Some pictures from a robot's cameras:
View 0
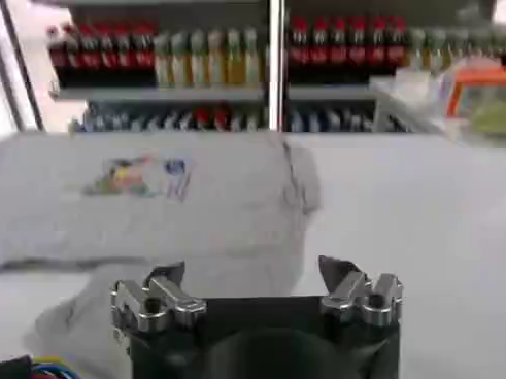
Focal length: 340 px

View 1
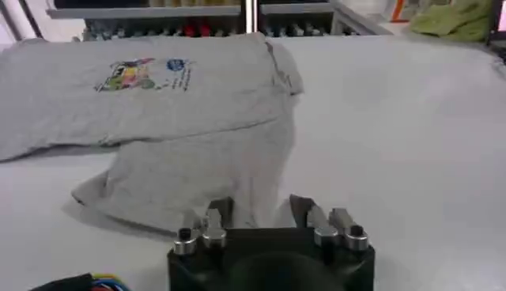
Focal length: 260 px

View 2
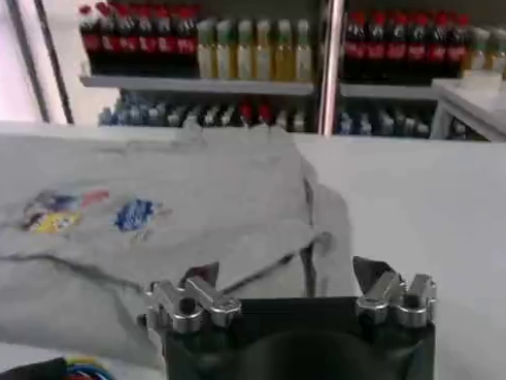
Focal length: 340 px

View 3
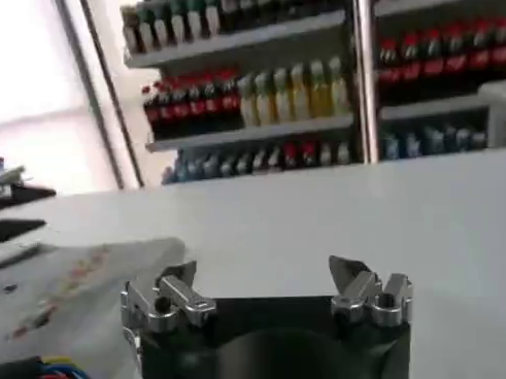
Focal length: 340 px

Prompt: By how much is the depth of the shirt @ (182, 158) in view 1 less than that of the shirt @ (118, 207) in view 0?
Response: 3.8 in

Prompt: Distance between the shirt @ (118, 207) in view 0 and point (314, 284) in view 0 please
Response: 9.0 in

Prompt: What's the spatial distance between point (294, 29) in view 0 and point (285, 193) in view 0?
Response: 40.5 in

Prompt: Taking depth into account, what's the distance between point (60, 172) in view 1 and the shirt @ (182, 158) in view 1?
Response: 5.0 in

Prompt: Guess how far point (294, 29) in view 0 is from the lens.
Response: 48.9 in

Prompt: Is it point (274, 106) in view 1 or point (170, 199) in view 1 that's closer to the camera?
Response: Point (170, 199) in view 1

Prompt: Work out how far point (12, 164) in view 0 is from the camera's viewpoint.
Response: 18.2 in

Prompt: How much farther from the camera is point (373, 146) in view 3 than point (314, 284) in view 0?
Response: 36.5 in

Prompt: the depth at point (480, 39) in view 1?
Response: 23.0 in

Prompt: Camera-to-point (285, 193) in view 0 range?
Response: 15.8 in

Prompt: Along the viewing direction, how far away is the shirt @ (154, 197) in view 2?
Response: 15.7 in

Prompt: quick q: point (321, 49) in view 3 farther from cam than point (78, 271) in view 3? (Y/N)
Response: Y

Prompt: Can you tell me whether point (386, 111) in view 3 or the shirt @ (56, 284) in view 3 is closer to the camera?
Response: The shirt @ (56, 284) in view 3

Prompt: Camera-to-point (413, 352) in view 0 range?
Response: 9.2 in

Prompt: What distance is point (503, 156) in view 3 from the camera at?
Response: 20.8 in

